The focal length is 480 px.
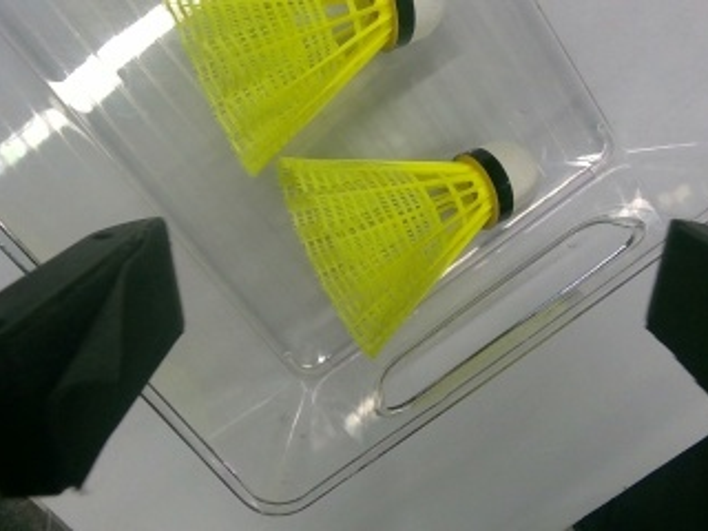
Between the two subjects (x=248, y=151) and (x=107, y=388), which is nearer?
(x=107, y=388)

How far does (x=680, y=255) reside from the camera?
78mm

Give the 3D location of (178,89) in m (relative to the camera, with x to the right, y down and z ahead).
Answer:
(-0.060, -0.061, 0.171)

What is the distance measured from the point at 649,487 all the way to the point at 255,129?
23.2 cm

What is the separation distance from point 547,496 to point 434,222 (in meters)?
0.147

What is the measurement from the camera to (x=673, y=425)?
0.200 metres

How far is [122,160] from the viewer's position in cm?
17.6

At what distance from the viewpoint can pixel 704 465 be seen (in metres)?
0.213

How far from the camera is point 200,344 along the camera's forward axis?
191 mm

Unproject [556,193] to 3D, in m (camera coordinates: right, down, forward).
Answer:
(0.078, -0.028, 0.178)

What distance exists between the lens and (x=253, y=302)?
18.7cm

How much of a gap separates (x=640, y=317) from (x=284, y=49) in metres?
0.169

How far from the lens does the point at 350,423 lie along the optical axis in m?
0.199

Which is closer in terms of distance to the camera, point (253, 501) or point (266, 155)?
point (266, 155)

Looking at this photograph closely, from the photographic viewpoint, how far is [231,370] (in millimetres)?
193

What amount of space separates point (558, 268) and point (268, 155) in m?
0.118

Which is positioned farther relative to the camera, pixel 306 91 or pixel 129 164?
pixel 129 164

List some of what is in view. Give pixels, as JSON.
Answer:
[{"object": "clear tray", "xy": [698, 167]}]
